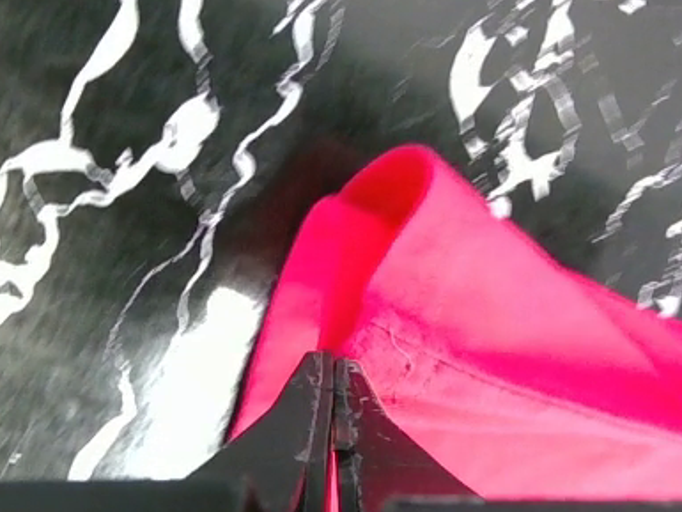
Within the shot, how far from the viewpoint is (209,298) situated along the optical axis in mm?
198

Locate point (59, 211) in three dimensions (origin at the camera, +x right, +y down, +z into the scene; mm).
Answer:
(-73, -11, 179)

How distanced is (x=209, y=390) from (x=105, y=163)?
0.07 meters

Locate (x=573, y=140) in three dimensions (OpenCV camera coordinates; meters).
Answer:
(0.078, -0.038, 0.232)

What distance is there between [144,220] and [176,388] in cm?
5.0

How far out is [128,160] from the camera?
0.18 meters

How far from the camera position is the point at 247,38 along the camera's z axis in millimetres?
188

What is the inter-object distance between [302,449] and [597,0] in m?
0.19

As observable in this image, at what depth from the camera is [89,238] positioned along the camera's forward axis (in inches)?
7.19

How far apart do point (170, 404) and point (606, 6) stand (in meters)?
0.19

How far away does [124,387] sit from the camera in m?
0.19

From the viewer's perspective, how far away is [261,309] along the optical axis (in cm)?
20.4

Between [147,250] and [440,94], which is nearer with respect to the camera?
[147,250]

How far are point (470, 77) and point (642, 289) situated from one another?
0.11 m

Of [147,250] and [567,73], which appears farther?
[567,73]

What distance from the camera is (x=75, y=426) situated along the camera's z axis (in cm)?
19.1

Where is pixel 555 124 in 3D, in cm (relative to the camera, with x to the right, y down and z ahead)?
(7.1, -4.3, 22.9)

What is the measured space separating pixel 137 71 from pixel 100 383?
0.09 meters

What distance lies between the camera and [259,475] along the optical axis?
0.08 m

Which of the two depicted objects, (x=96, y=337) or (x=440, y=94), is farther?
(x=440, y=94)

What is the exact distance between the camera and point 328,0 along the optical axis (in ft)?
0.64
